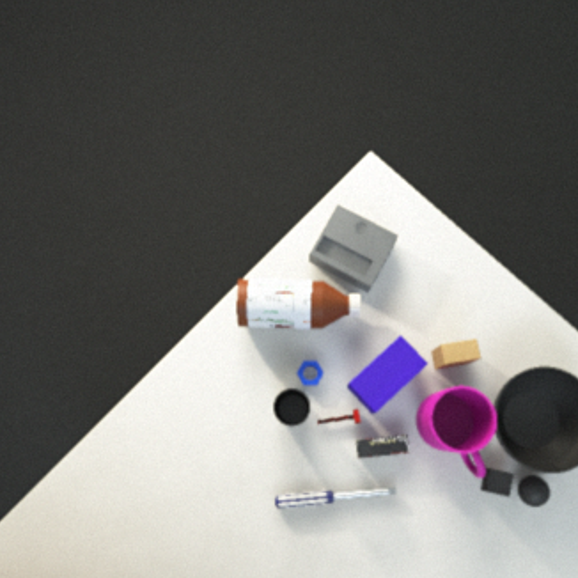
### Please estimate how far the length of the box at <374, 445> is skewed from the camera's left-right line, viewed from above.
6 deg

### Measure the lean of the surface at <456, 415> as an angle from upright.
90 deg

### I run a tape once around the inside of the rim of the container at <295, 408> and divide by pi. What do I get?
4.4 cm

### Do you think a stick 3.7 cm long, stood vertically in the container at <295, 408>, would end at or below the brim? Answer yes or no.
yes

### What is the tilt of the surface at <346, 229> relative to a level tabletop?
1 deg

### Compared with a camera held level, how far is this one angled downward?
77 deg

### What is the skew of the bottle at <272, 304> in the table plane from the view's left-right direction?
2 deg

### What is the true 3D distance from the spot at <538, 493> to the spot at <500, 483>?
4.5 cm

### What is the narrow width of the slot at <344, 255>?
2.4 cm

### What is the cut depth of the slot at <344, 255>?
0.8 cm

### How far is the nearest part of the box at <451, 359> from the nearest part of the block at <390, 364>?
1.9 cm

